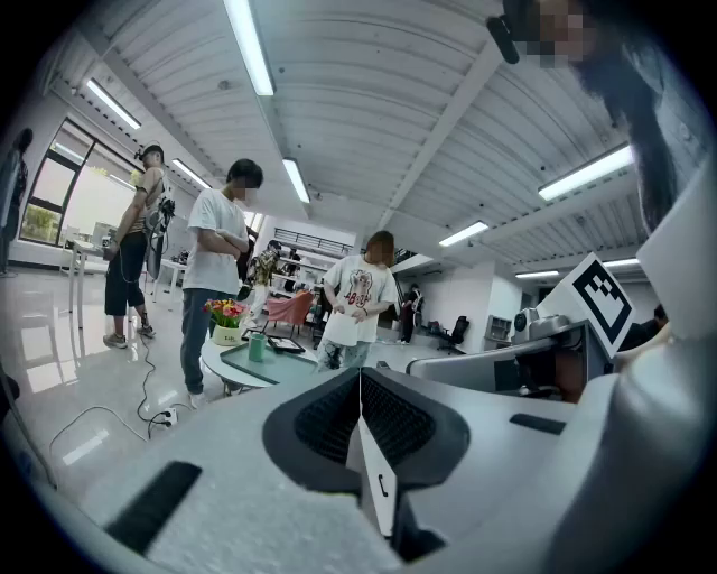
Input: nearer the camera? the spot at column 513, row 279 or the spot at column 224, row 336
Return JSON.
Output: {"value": "spot at column 224, row 336"}
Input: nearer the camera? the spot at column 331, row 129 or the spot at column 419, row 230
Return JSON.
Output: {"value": "spot at column 331, row 129"}
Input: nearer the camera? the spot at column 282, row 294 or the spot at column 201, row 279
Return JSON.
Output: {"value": "spot at column 201, row 279"}
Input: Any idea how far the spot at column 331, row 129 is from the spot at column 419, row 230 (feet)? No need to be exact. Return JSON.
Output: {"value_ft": 9}
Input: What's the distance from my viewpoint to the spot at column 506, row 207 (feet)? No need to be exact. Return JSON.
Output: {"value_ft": 7}
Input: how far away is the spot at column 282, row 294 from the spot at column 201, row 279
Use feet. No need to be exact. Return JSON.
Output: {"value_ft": 10}
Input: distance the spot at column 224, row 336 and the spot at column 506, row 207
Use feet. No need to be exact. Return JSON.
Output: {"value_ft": 12}
